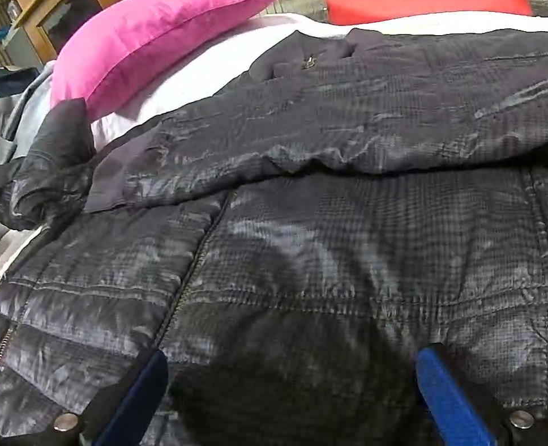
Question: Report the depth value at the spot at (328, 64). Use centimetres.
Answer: approximately 28.0 centimetres

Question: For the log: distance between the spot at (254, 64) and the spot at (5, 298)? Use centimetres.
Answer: approximately 35.8 centimetres

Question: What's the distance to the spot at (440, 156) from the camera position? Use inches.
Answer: approximately 5.4 inches

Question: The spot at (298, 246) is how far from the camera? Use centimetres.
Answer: approximately 14.6 centimetres

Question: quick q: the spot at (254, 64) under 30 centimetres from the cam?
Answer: nope

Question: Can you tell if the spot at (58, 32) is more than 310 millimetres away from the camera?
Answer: yep

